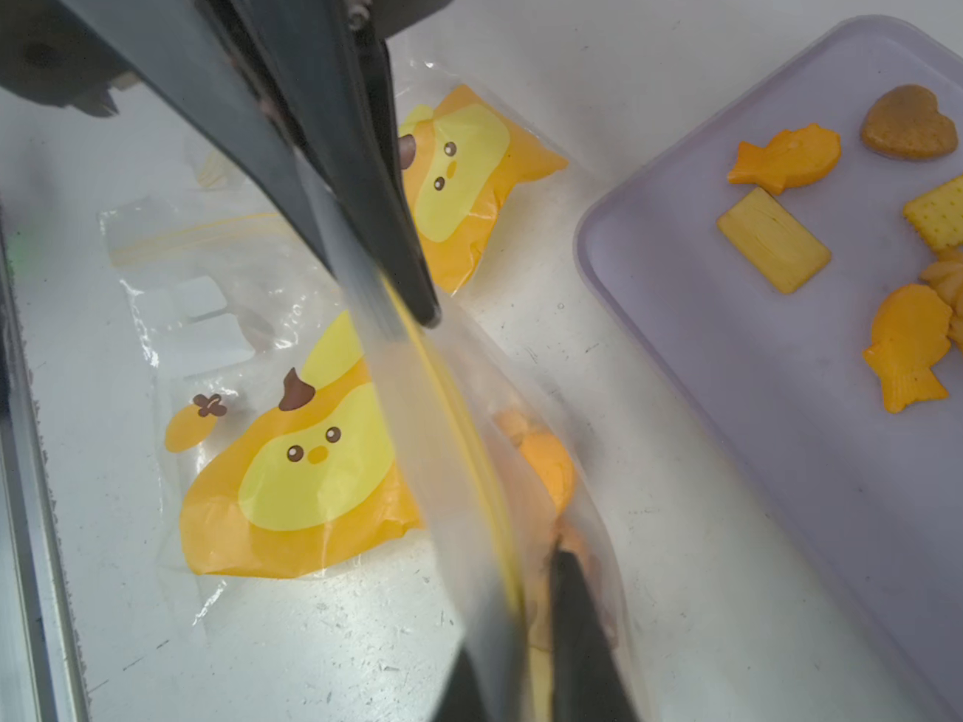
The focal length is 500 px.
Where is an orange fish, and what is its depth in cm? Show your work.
Location: (798, 156)
Edge pixels: (777, 134), (791, 187)
Size in the image = √((791 − 777)² + (187 − 134)²) = 55 px
Physical size ≈ 3.4 cm
Distance from the camera = focal length × physical size / size in the image = 500 × 3.4 / 55 = 30.9 cm
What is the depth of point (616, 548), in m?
0.245
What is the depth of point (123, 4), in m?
0.078
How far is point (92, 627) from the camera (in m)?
0.256
